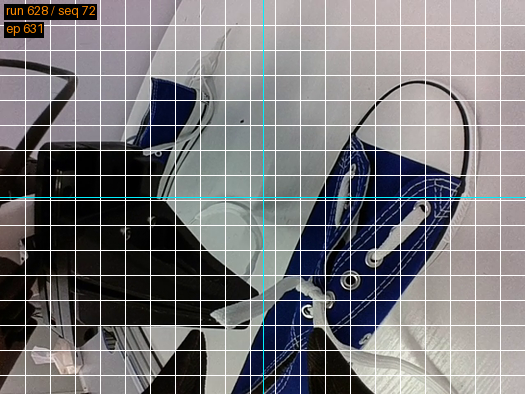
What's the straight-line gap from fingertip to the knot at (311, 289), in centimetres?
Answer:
About 5.2 cm
